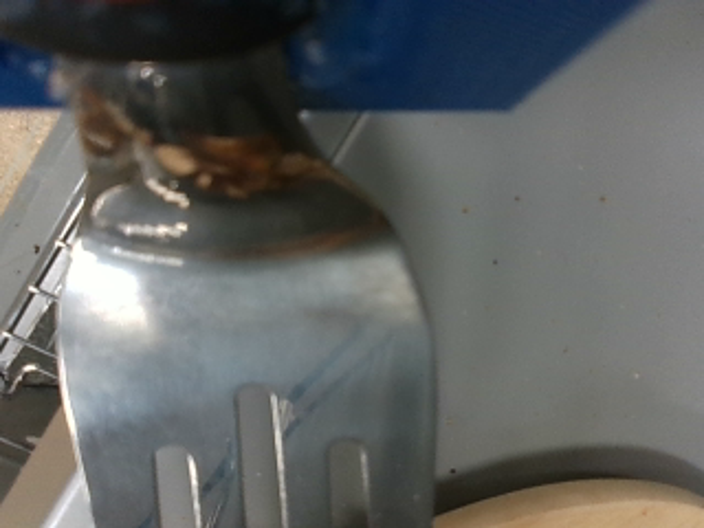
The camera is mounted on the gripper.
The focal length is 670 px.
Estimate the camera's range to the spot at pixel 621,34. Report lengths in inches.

5.0 inches.

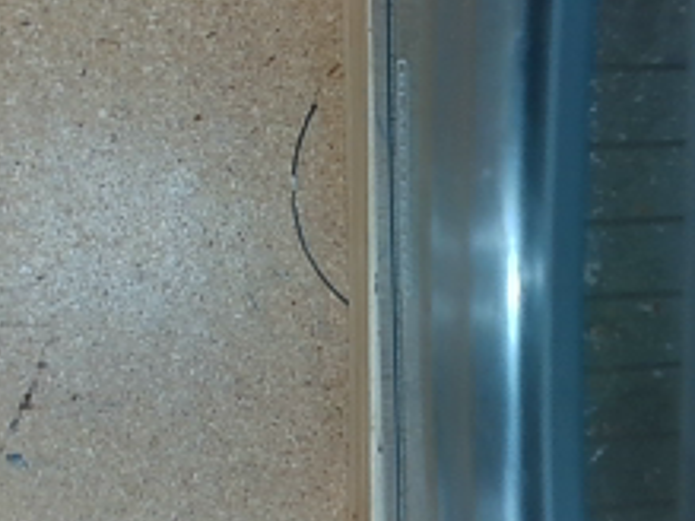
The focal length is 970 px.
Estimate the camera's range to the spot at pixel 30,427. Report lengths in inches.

14.1 inches.

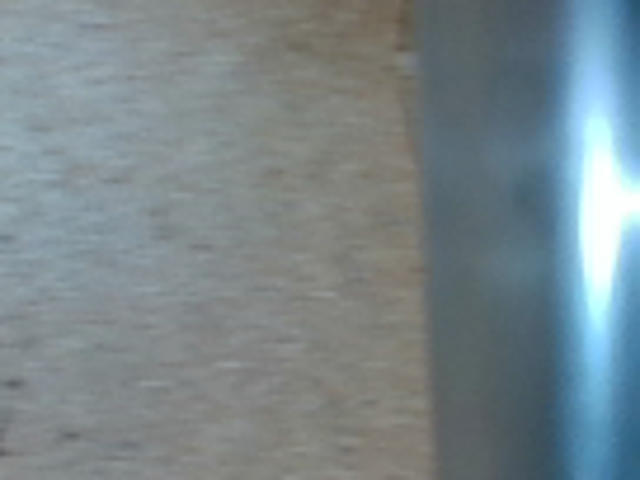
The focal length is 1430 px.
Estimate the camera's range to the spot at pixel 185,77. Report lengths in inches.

11.5 inches.

